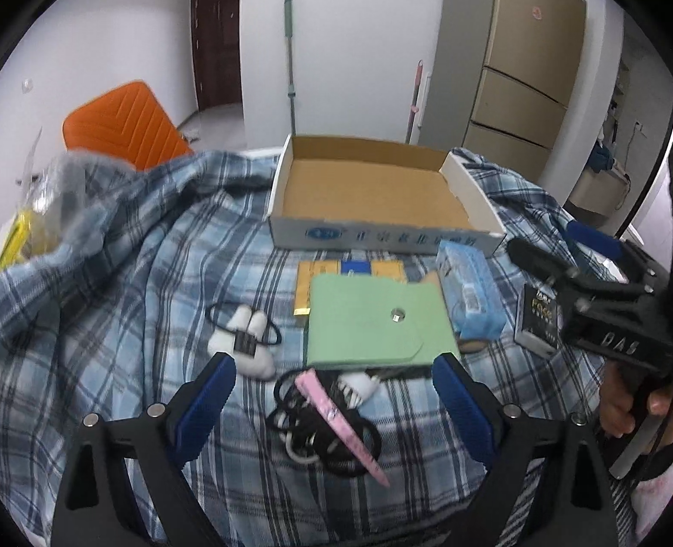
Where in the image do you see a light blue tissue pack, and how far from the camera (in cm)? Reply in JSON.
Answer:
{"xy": [469, 293], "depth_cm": 17.4}

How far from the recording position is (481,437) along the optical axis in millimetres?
60

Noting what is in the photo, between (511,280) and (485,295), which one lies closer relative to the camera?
(485,295)

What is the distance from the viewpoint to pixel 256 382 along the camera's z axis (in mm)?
161

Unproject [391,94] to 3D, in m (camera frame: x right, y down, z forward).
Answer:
(0.287, -0.930, 1.128)

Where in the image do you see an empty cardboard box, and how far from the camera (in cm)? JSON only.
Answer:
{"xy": [368, 194], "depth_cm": 31.5}

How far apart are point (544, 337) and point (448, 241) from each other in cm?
12.7

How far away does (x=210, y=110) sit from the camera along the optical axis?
3.006 meters

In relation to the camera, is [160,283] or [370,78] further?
[370,78]

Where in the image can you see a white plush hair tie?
[246, 335]

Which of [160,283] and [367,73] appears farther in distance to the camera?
[367,73]

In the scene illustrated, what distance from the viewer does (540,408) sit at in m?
0.153

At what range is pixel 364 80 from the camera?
1.061 meters

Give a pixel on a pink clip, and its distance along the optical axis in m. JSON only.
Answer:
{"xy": [329, 418], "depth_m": 0.127}

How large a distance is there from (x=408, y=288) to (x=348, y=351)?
71mm

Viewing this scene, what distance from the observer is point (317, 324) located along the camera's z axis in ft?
0.529

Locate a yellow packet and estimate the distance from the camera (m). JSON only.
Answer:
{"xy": [303, 284], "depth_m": 0.197}

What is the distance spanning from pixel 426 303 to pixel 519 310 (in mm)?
115

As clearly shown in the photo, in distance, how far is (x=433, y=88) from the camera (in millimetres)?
1037

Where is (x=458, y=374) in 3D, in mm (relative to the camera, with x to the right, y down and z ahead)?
(45, 37, 85)

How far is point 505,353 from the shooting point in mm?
188

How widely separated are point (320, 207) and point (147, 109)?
77.8cm

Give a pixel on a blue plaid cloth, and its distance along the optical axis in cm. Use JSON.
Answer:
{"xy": [140, 271], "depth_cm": 18.4}
